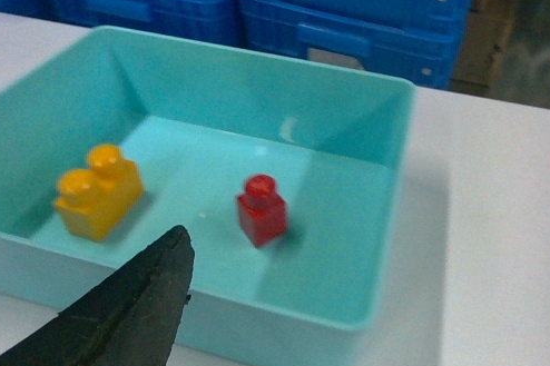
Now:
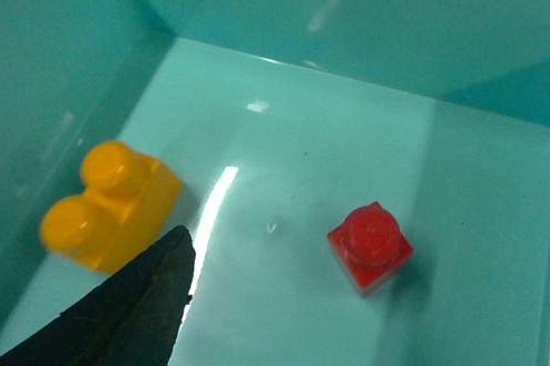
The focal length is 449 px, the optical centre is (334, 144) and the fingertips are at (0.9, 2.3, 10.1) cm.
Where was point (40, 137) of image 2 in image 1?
[55, 156]
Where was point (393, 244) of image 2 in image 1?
[273, 194]
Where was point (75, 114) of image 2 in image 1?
[78, 147]
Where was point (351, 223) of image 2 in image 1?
[248, 181]
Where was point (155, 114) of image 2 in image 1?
[128, 155]
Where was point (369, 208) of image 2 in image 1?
[260, 176]
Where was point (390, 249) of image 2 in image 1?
[271, 196]
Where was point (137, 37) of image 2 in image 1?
[122, 113]
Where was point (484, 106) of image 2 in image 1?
[342, 153]
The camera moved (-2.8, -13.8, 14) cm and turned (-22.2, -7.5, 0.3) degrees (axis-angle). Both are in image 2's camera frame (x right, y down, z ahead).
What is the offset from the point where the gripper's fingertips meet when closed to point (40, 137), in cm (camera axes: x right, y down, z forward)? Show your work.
Match in image 1: (55, 156)
Lens distortion: small
Corrected for the turn = (55, 156) rotated by (22.2, 7.5, -0.3) degrees = (116, -19)
Shift in y = -19 − 137 = -156 px
Pixels from centre = -19 − 144 = -163 px
Depth = (focal length × move down − pixels from centre × move ahead) ÷ shift = (449 × (-13.8) − (-163) × 14) ÷ (-156) = (-6196.2 − (-2282)) ÷ (-156) = -3914.2 ÷ (-156) = 25.1 cm
Right of the camera = (x − centre x) × depth ÷ focal length = (40 − 334) × 25.1 ÷ 449 = -16.4 cm
Down from the camera = (y − centre y) × depth ÷ focal length = (137 − 144) × 25.1 ÷ 449 = -0.4 cm
From the fingertips = (right, down, depth) − fingertips = (-16.4, -0.4, 25.1) − (0.9, 2.3, 10.1) = (-17.3, -2.7, 15.0) cm
Between the fingers? no
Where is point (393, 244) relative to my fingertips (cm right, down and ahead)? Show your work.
Match in image 1: (273, 194)
Lens distortion: small
Corrected for the turn = (273, 194) rotated by (22.2, 7.5, -0.3) degrees = (332, 17)
Shift in y = 17 − 244 = -227 px
Pixels from centre = 17 − 144 = -127 px
Depth = (focal length × move down − pixels from centre × move ahead) ÷ shift = (449 × (-13.8) − (-127) × 14) ÷ (-227) = (-6196.2 − (-1778)) ÷ (-227) = -4418.2 ÷ (-227) = 19.5 cm
Right of the camera = (x − centre x) × depth ÷ focal length = (393 − 334) × 19.5 ÷ 449 = 2.6 cm
Down from the camera = (y − centre y) × depth ÷ focal length = (244 − 144) × 19.5 ÷ 449 = 4.3 cm
From the fingertips = (right, down, depth) − fingertips = (2.6, 4.3, 19.5) − (0.9, 2.3, 10.1) = (1.7, 2.0, 9.4) cm
Between the fingers? no
